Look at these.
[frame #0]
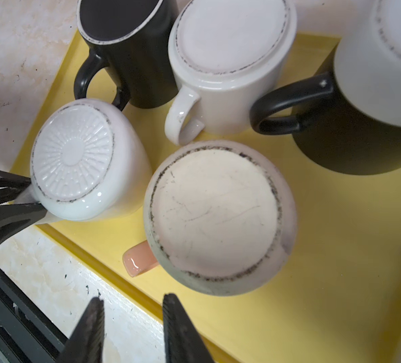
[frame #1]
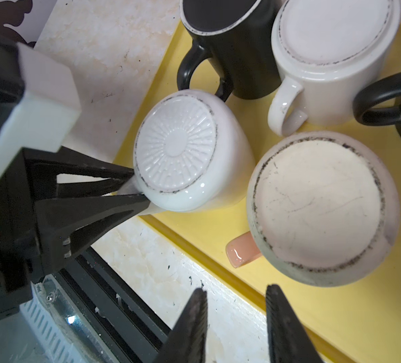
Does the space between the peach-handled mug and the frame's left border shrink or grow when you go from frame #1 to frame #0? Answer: shrink
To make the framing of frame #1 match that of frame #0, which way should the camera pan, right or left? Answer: right
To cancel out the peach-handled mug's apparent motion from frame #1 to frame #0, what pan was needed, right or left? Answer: left
